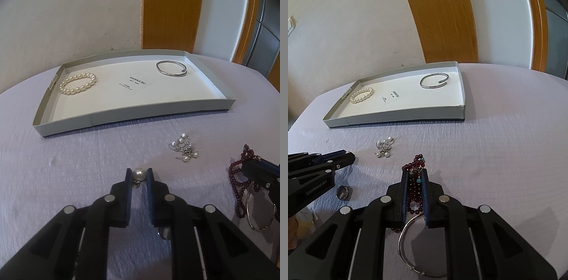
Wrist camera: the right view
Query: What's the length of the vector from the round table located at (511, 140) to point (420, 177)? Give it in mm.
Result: approx. 133 mm
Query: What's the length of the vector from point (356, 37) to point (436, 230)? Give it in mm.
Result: approx. 539 mm
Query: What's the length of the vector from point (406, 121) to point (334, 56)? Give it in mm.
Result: approx. 473 mm
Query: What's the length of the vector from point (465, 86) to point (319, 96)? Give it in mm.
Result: approx. 694 mm
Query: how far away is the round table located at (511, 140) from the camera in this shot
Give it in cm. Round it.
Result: approx. 15 cm
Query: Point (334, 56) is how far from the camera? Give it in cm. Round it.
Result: approx. 35 cm
